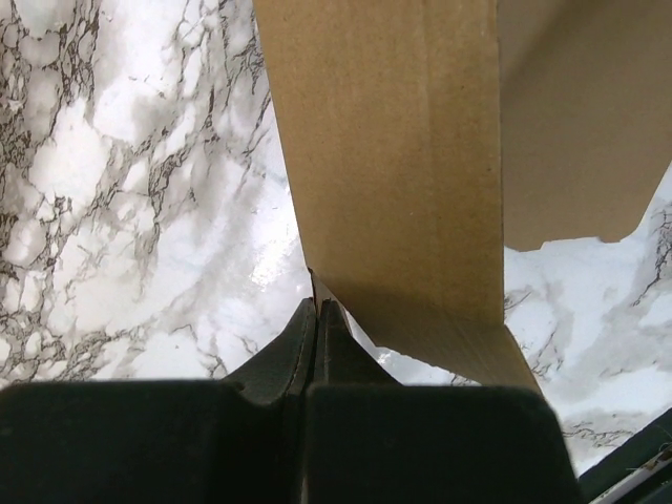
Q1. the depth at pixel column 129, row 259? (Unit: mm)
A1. 251

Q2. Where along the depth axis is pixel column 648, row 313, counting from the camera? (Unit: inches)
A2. 8.4

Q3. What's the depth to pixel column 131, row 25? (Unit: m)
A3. 0.207

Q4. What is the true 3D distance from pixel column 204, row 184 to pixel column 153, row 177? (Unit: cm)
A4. 3.0

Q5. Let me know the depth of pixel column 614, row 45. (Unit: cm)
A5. 17.4

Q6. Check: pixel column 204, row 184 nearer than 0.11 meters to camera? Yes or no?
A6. No.

